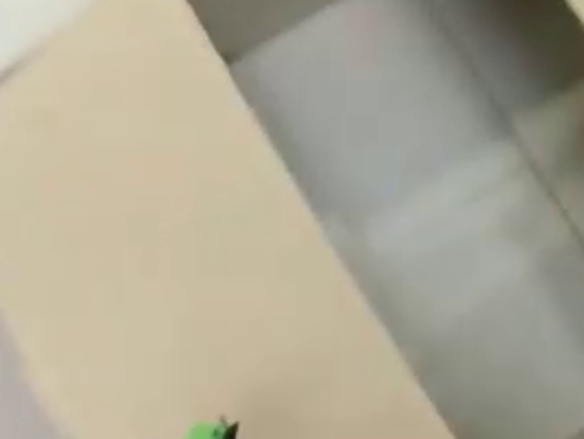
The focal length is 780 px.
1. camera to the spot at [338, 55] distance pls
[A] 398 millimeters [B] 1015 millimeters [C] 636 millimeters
A
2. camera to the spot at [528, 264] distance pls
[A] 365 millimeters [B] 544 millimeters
A
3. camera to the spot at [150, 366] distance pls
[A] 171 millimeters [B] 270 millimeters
B
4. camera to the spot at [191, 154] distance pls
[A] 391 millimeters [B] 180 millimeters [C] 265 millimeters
C
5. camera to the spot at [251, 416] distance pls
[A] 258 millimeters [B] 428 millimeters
A
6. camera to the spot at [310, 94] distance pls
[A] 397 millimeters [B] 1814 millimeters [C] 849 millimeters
A
